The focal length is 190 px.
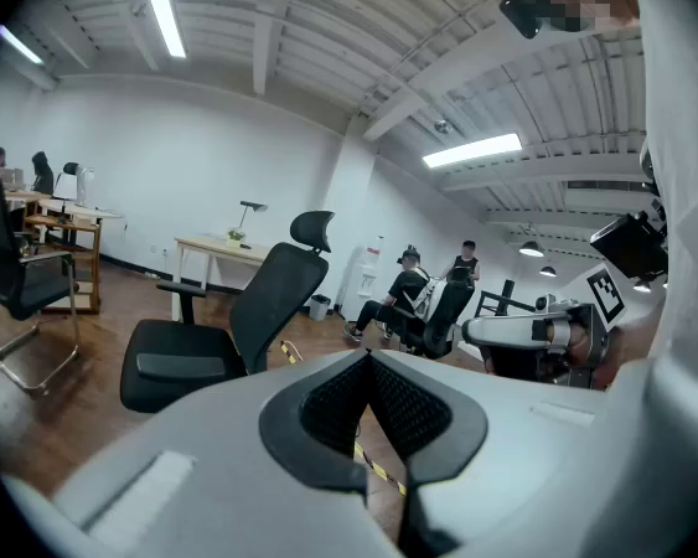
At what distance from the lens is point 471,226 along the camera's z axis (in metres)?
3.809

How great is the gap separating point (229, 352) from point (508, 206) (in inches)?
202.91

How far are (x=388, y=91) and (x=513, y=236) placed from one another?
5.344m

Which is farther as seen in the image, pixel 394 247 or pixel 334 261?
pixel 394 247

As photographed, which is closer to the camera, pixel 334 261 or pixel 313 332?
pixel 313 332

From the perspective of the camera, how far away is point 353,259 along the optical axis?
284.5 cm

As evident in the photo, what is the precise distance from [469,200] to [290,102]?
403.1 centimetres

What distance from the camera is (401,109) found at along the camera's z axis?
144.1 centimetres

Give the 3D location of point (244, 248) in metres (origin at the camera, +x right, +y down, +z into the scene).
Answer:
(-0.993, -0.273, 1.660)

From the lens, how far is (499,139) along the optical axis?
1099 mm

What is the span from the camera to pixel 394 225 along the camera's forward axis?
298.9cm

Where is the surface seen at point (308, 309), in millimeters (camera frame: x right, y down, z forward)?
(-552, 413, 2517)

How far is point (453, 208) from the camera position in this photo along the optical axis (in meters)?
3.432

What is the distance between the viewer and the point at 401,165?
105.03 inches

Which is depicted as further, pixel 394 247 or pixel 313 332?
pixel 394 247

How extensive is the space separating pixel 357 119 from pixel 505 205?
3655 millimetres

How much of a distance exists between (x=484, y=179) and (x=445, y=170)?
818 mm

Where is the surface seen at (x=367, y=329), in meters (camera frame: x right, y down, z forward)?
(0.252, 0.703, 2.574)

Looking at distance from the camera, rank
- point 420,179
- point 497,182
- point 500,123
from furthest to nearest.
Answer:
point 420,179 > point 497,182 > point 500,123

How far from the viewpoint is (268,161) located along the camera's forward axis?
80.31 inches

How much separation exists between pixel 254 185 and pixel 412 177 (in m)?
2.506

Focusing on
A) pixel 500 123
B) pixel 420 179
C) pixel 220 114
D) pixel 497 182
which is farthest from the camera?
pixel 420 179

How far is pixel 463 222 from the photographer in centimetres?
364.8
